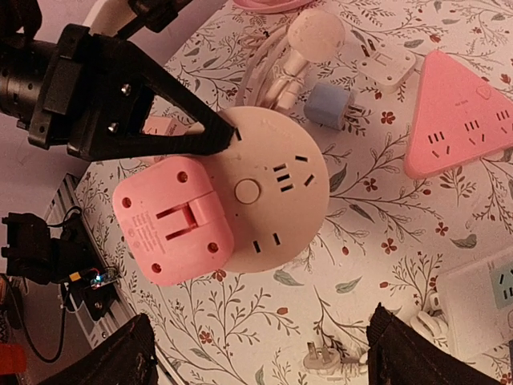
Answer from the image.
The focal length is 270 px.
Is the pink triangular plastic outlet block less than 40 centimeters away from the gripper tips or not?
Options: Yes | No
Yes
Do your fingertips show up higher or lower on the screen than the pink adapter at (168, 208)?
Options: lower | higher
lower
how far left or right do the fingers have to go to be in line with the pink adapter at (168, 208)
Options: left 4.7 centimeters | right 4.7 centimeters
left 4.7 centimeters
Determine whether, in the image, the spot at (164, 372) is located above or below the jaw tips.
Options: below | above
below
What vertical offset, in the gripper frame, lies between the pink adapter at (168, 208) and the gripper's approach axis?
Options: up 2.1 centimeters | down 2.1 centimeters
up 2.1 centimeters
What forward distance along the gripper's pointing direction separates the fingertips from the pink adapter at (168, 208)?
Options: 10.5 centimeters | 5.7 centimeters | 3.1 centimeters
5.7 centimeters
